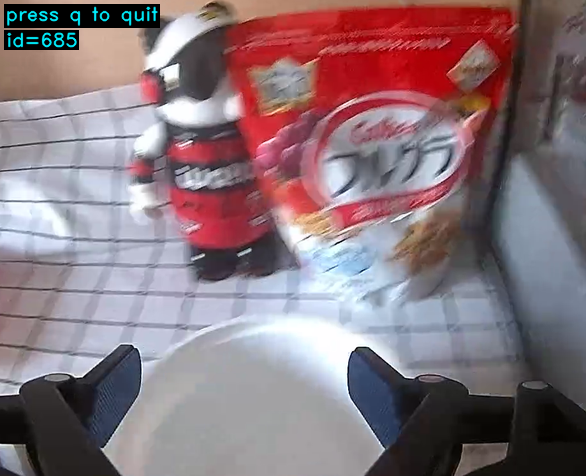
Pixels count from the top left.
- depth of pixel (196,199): 0.375 meters.
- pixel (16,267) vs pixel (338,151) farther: Pixel (16,267).
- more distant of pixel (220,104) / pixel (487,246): Pixel (487,246).
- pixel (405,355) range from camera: 0.376 meters.
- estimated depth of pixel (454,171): 0.364 meters.
